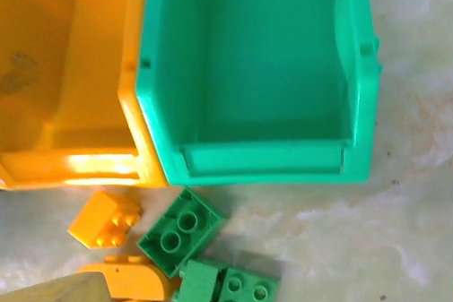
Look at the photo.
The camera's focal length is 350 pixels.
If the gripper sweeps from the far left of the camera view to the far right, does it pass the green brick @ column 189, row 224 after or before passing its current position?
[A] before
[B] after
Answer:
A
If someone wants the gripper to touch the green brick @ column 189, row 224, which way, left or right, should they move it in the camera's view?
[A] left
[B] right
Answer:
A
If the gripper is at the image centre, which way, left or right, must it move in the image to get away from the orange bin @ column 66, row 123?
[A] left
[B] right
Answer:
B
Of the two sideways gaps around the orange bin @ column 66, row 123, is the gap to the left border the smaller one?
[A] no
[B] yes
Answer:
B
